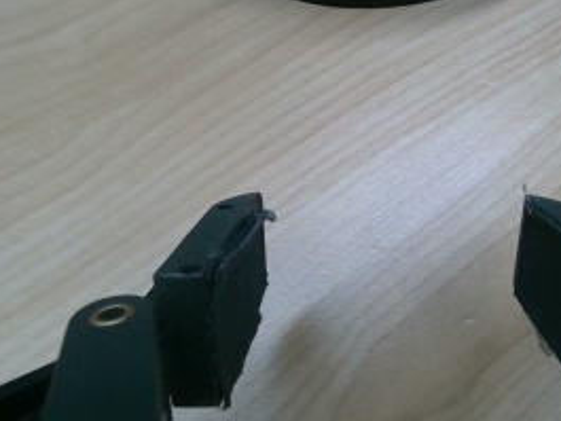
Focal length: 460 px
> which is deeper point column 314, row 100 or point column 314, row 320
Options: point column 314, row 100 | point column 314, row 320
point column 314, row 100
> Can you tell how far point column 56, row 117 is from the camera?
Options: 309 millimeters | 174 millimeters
174 millimeters
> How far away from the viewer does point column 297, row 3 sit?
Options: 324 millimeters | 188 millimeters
188 millimeters
